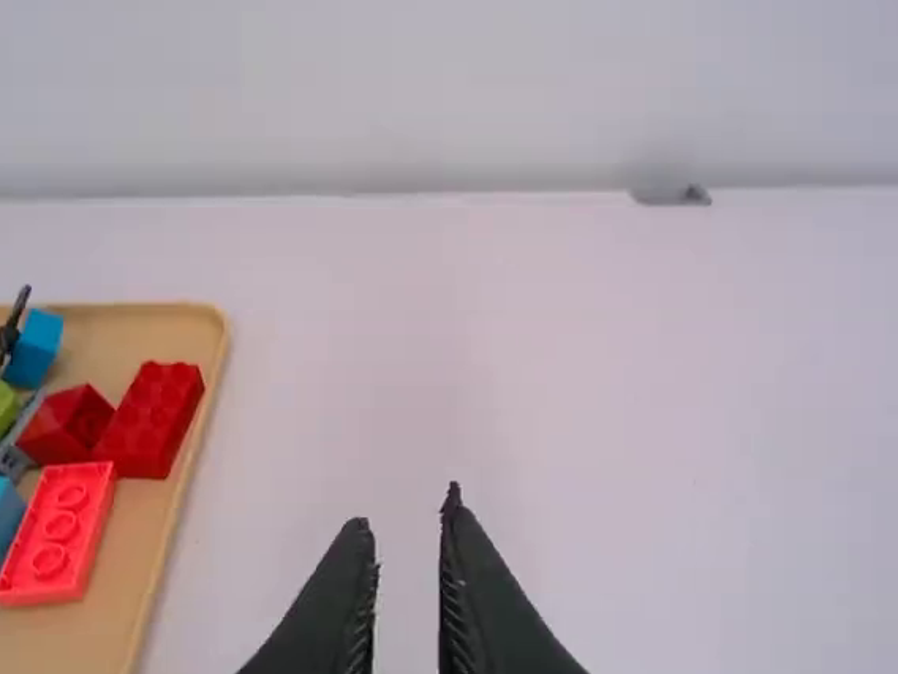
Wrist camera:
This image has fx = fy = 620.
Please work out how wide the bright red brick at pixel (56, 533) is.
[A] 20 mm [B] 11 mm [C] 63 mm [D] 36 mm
D

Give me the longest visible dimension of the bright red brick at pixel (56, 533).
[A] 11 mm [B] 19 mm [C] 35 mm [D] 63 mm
D

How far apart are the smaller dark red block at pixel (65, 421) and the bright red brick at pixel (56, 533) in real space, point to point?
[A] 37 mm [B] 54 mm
B

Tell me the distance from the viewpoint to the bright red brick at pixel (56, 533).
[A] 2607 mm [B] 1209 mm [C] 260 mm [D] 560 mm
C

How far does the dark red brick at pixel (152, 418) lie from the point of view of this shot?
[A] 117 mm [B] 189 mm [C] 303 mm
C

